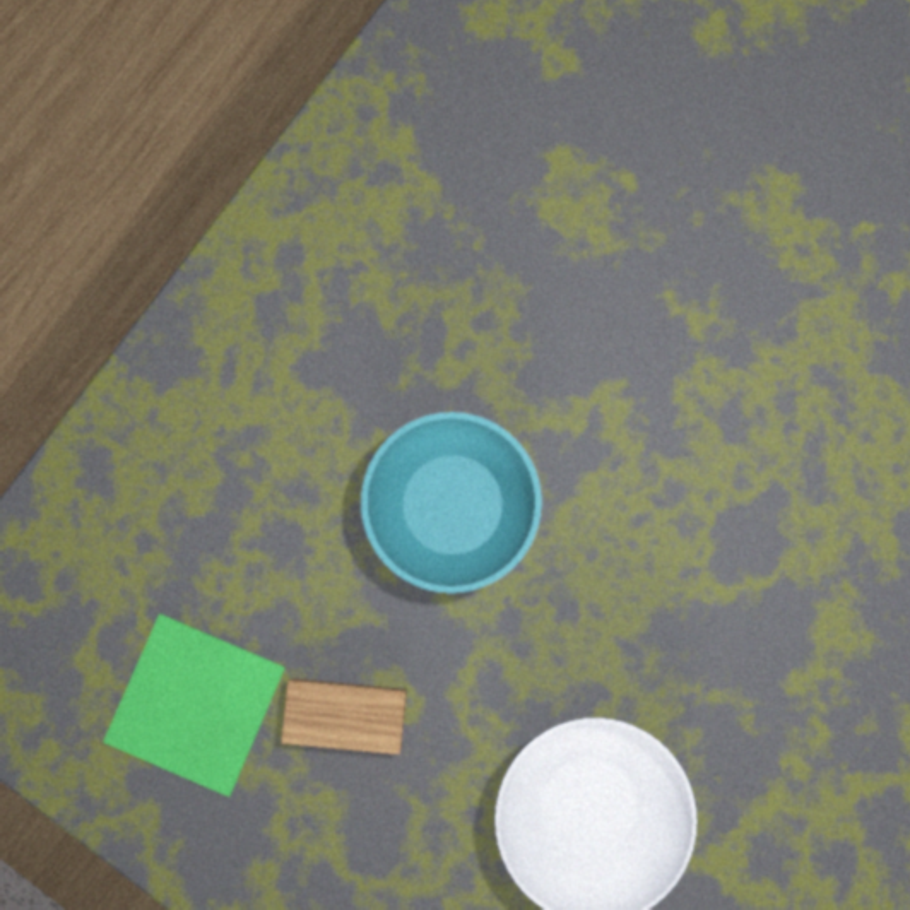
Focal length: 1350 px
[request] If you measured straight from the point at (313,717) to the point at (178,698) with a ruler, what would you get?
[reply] ~8.4 centimetres
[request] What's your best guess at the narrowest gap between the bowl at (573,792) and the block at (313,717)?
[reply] ~6.4 centimetres
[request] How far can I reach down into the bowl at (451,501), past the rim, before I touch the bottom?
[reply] ~4.1 centimetres
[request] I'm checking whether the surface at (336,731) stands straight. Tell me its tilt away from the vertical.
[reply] ~90°
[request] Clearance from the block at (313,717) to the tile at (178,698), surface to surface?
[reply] ~0.7 centimetres
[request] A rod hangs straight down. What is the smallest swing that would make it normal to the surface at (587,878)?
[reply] ~46°
